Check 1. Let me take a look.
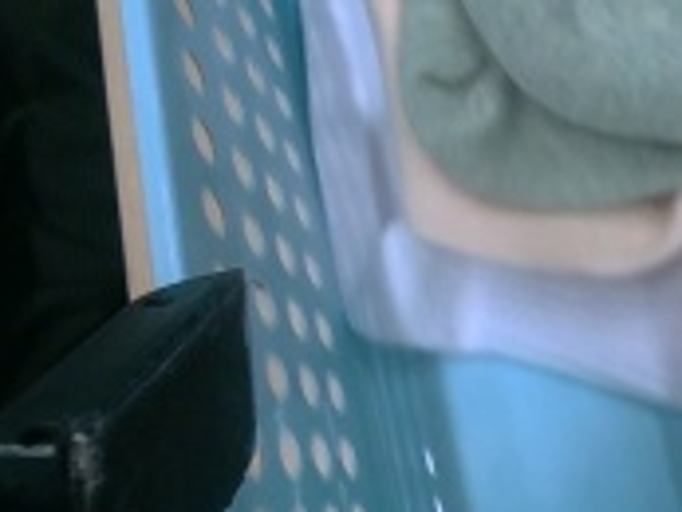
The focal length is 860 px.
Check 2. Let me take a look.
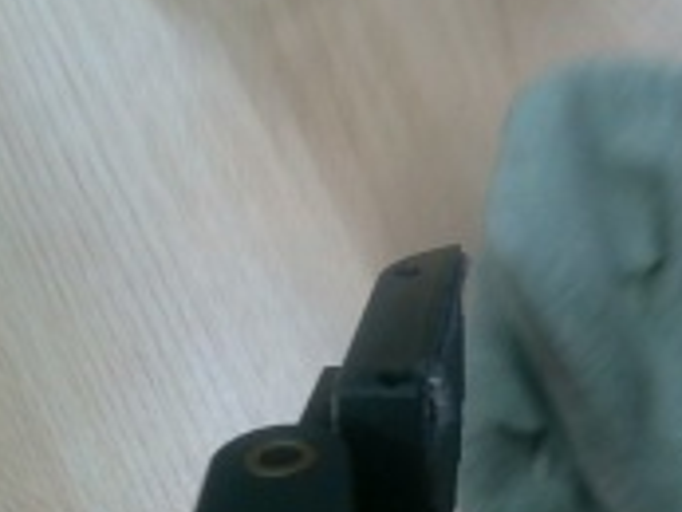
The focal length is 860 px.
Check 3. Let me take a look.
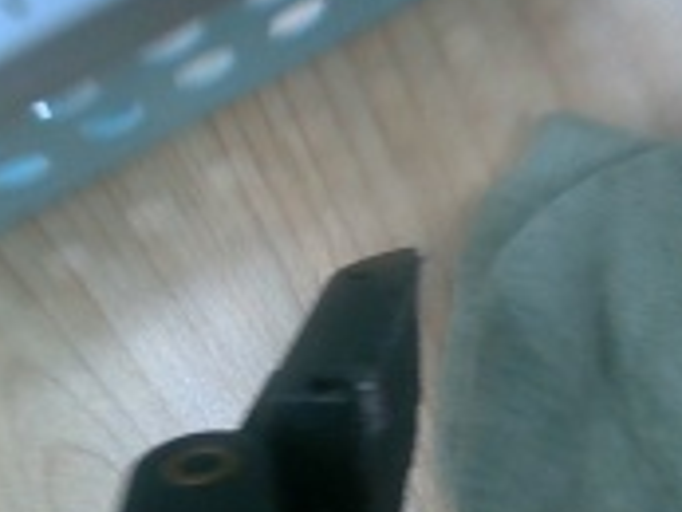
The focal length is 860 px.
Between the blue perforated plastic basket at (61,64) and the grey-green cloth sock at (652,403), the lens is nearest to the blue perforated plastic basket.
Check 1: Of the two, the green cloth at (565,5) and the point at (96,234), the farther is the point at (96,234).
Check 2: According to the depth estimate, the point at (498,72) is 0.148 m from the camera.
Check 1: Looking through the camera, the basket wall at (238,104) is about 0.195 m away.
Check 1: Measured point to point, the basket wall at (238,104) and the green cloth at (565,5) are 0.074 m apart.
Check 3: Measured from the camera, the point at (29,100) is 0.075 m away.
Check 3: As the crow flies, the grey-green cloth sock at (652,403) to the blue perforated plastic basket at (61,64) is 0.104 m.
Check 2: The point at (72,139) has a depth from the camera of 0.161 m.
